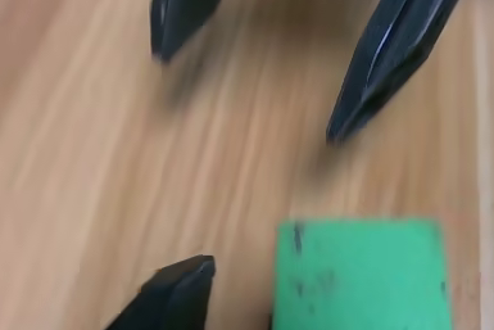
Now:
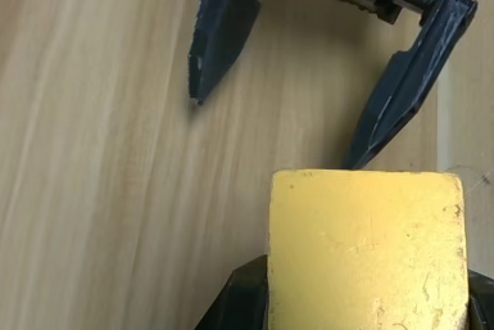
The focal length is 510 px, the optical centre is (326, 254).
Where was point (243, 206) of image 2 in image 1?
[251, 244]
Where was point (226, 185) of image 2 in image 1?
[233, 222]
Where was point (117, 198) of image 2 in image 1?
[110, 234]
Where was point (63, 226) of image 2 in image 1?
[47, 264]
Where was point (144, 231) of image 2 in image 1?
[136, 271]
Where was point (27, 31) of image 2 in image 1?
[42, 70]
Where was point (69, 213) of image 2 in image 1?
[56, 250]
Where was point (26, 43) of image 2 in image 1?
[38, 80]
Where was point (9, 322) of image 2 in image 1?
out of view
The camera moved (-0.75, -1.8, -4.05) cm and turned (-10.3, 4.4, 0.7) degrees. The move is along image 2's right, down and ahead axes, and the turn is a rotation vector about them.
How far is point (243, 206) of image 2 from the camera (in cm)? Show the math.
Match in image 1: (251, 244)
Lens distortion: small
Corrected for the turn = (251, 244) rotated by (10.3, -4.4, -0.7) degrees = (208, 151)
Parallax in y = 151 - 206 = -55 px
Pixels from centre = 151 - 254 = -103 px
Depth = (focal length * move down - pixels from centre * move ahead) / parallax = (510 * (-1.8) - (-103) * (-4.05)) / (-55) = (-918 - 417.15) / (-55) = -1335.15 / (-55) = 24.3 cm
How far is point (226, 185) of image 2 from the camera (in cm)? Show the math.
Match in image 1: (233, 222)
Lens distortion: small
Corrected for the turn = (233, 222) rotated by (10.3, -4.4, -0.7) degrees = (188, 128)
Parallax in y = 128 - 185 = -57 px
Pixels from centre = 128 - 254 = -126 px
Depth = (focal length * move down - pixels from centre * move ahead) / parallax = (510 * (-1.8) - (-126) * (-4.05)) / (-57) = (-918 - 510.3) / (-57) = -1428.3 / (-57) = 25.1 cm
